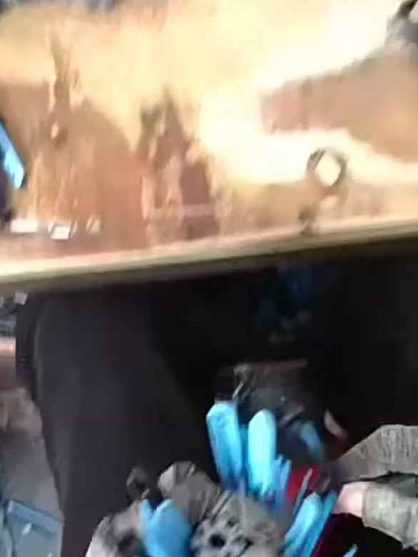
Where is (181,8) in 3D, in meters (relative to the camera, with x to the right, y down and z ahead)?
(-0.014, -0.168, 0.400)

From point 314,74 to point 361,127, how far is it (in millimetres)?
47

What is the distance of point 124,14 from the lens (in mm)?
401

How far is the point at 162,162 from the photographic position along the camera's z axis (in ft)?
1.201

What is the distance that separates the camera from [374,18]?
15.24 inches

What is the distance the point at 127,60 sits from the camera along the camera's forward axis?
39.1 cm

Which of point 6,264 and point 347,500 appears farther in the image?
point 6,264

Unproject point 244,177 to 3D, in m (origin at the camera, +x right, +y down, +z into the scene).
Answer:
(0.024, -0.058, 0.358)

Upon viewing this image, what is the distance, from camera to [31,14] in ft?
1.317

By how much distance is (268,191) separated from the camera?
356mm

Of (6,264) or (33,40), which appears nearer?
(6,264)

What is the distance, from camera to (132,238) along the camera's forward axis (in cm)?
35.3

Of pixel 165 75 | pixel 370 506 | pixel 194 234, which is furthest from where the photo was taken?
pixel 165 75

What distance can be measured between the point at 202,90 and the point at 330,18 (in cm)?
9.5

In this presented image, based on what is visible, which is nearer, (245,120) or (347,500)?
(347,500)

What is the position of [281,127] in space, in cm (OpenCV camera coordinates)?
(4.8, -9.1, 37.1)

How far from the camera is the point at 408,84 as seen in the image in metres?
0.370

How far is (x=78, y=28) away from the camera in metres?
0.400

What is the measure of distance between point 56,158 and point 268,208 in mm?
132

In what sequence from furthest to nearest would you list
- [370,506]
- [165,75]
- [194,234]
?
[165,75], [194,234], [370,506]

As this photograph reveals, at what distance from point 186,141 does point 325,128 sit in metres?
0.087

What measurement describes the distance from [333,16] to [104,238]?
204mm

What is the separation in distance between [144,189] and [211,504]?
0.647 feet
